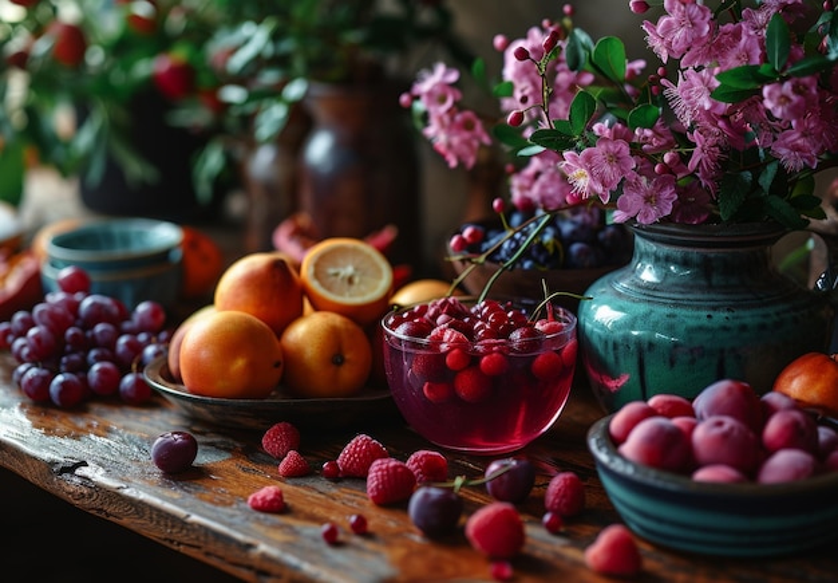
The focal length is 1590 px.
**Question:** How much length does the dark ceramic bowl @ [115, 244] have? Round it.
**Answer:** Approx. 13 centimetres.

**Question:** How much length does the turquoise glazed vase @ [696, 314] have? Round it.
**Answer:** Approx. 17 centimetres.

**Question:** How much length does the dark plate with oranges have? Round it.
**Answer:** Approx. 19 centimetres.

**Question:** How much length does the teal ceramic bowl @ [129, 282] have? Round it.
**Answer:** Approx. 13 centimetres.

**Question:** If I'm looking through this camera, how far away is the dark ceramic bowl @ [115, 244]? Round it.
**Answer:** Approx. 153 centimetres.

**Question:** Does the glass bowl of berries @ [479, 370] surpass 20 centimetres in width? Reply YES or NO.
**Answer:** NO.

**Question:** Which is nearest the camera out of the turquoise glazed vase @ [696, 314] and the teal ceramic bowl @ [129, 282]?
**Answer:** The turquoise glazed vase.

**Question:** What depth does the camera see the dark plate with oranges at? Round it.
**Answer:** Approx. 116 centimetres.

